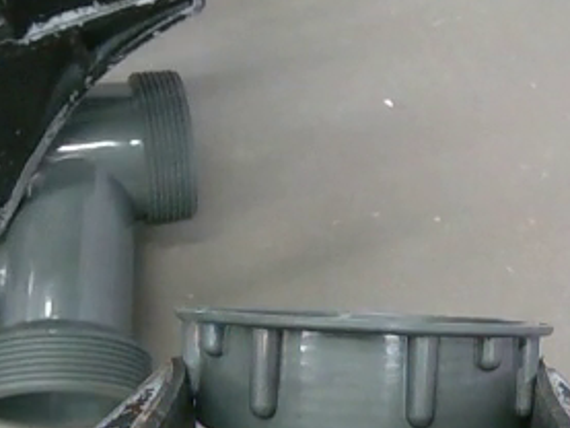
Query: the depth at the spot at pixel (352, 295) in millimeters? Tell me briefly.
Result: Looks like 335 mm.
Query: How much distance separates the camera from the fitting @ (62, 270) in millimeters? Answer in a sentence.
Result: I'd estimate 276 mm.
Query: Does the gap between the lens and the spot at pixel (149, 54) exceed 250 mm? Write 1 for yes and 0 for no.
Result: 1
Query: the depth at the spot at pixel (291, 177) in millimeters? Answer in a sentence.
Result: The spot at pixel (291, 177) sits about 358 mm away.
